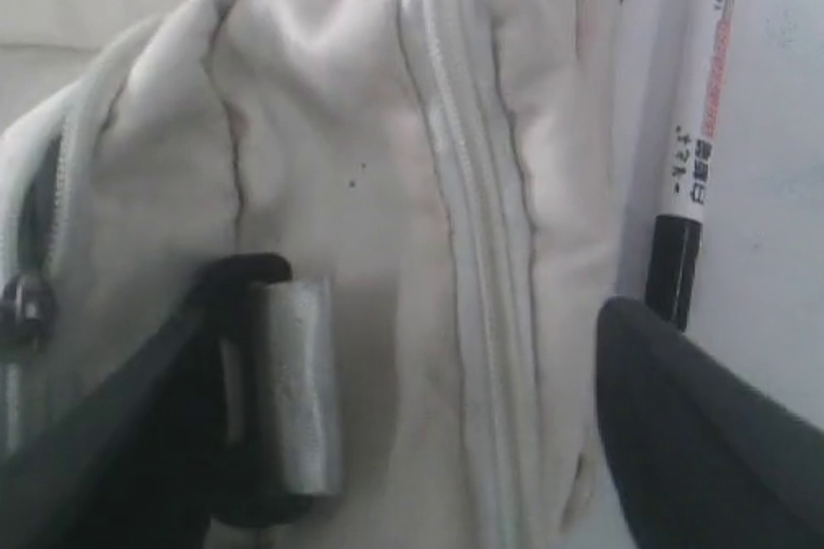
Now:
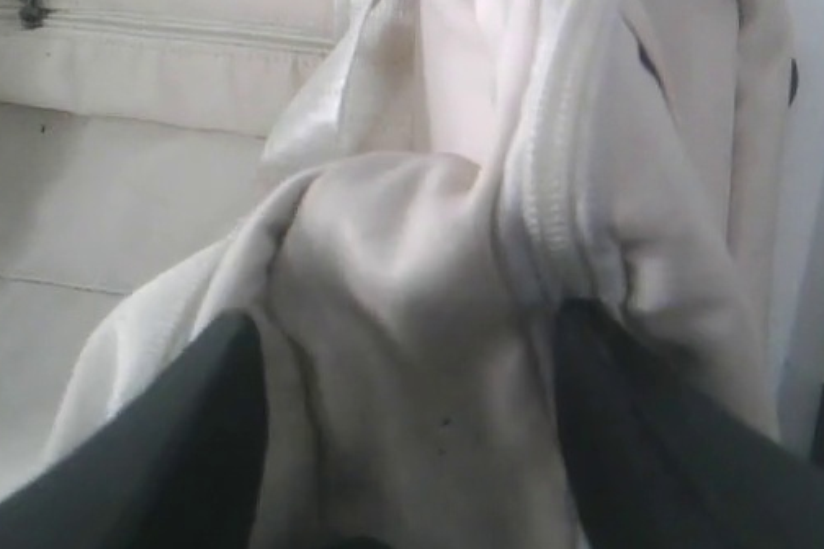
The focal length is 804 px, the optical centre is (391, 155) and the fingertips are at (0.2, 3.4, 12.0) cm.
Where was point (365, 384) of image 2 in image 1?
[289, 142]
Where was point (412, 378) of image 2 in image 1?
[331, 136]
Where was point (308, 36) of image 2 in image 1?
out of view
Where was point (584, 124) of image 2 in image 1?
out of view
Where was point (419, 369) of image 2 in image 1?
[338, 125]
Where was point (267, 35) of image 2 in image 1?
out of view
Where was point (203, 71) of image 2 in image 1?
out of view
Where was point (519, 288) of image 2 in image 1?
[418, 66]
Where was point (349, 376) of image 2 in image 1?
[276, 135]
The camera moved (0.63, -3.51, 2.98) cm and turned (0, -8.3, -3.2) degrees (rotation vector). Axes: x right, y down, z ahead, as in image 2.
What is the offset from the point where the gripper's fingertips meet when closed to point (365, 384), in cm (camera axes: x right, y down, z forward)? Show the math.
Same point in image 1: (289, 142)
Lens distortion: small
Without the rotation = (289, 142) rotated by (0, 8.3, 3.2) degrees = (407, 140)
Disparity in y = 140 − 384 = -244 px
Pixels from centre = 140 − 155 = -15 px
Depth = (focal length × move down − pixels from centre × move ahead) ÷ disparity = (804 × (-3.51) − (-15) × 2.98) ÷ (-244) = (-2822.04 − (-44.7)) ÷ (-244) = -2777.34 ÷ (-244) = 11.4 cm
Right of the camera = (x − centre x) × depth ÷ focal length = (365 − 391) × 11.4 ÷ 804 = -0.4 cm
Down from the camera = (y − centre y) × depth ÷ focal length = (384 − 155) × 11.4 ÷ 804 = 3.2 cm
From the fingertips = (right, down, depth) − fingertips = (-0.4, 3.2, 11.4) − (0.2, 3.4, 12.0) = (-0.6, -0.2, -0.6) cm
Between the fingers? yes
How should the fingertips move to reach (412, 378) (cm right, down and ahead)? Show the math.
Same point in image 1: (331, 136)
Lens distortion: small
Without the rotation = (331, 136) rotated by (0, 8.3, 3.2) degrees = (449, 136)
Disparity in y = 136 − 378 = -242 px
Pixels from centre = 136 − 155 = -19 px
Depth = (focal length × move down − pixels from centre × move ahead) ÷ disparity = (804 × (-3.51) − (-19) × 2.98) ÷ (-242) = (-2822.04 − (-56.62)) ÷ (-242) = -2765.42 ÷ (-242) = 11.4 cm
Right of the camera = (x − centre x) × depth ÷ focal length = (412 − 391) × 11.4 ÷ 804 = 0.3 cm
Down from the camera = (y − centre y) × depth ÷ focal length = (378 − 155) × 11.4 ÷ 804 = 3.2 cm
From the fingertips = (right, down, depth) − fingertips = (0.3, 3.2, 11.4) − (0.2, 3.4, 12.0) = (0.1, -0.2, -0.6) cm
Between the fingers? yes
